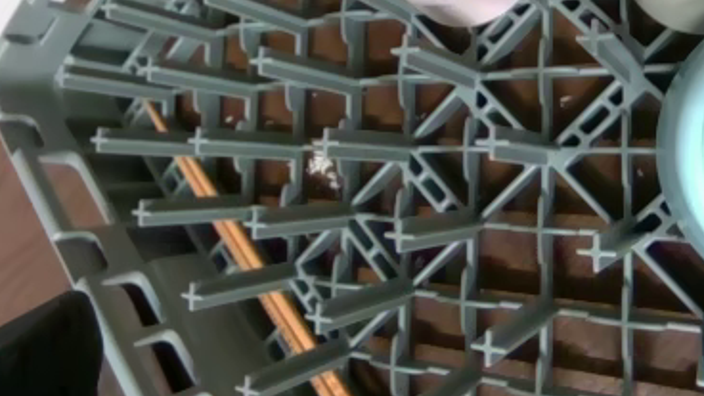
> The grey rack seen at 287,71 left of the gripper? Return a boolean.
True
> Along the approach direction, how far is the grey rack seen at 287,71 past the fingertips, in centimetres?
22.8 cm
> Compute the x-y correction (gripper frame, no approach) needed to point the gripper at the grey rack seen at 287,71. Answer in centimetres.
5.6 cm left; 4.1 cm down
